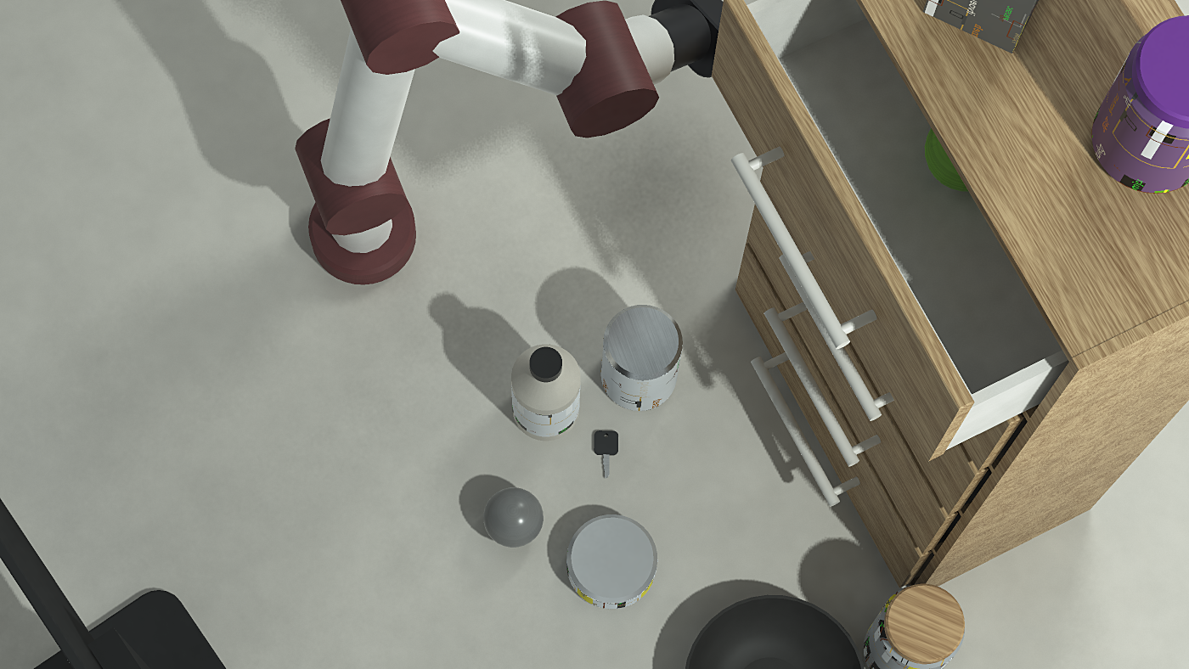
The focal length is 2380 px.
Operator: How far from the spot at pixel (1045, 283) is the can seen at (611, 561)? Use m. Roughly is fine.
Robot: Close to 0.7 metres.
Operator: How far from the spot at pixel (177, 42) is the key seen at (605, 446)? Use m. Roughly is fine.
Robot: Close to 0.6 metres.
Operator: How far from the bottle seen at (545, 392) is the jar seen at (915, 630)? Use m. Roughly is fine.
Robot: Close to 0.4 metres.
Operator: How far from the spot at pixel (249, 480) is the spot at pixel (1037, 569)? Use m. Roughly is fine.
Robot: Close to 0.8 metres.
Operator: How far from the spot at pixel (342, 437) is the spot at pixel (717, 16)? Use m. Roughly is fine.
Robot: Close to 0.6 metres.
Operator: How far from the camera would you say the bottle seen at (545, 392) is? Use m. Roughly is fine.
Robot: I'd estimate 2.2 metres.
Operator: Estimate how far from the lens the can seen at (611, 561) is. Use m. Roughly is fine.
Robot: I'd say 2.2 metres.
